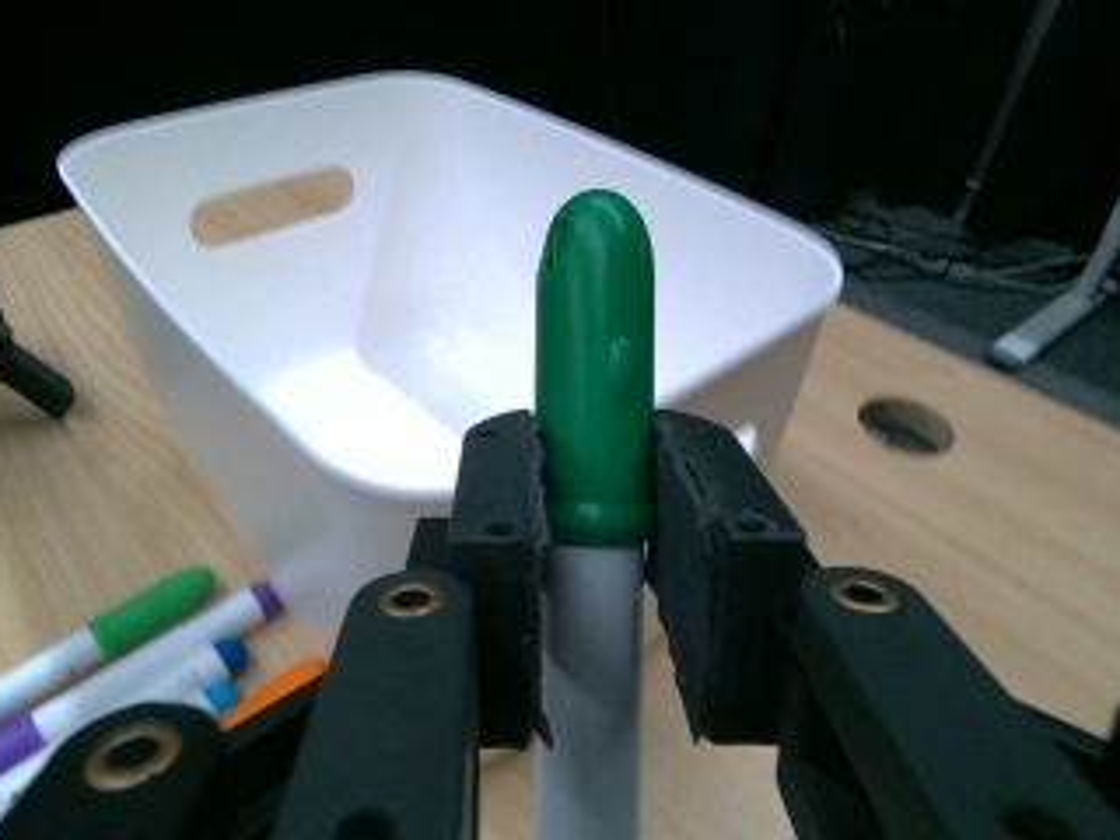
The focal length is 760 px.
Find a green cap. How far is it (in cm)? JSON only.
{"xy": [596, 271], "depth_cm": 9.7}
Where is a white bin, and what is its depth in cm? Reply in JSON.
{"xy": [334, 330], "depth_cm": 41.5}
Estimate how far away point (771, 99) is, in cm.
155.0
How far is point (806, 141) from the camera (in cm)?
170.4
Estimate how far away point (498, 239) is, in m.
0.379
